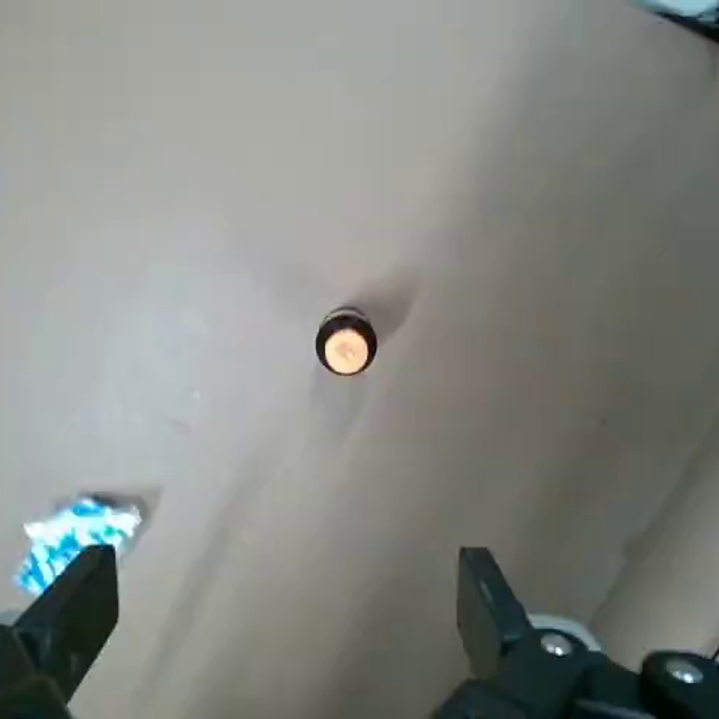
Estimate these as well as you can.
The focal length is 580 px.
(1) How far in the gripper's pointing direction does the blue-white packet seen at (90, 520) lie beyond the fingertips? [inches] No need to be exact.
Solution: 13 inches
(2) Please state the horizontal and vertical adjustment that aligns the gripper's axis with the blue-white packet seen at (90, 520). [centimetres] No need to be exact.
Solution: left 20 centimetres, then down 13 centimetres
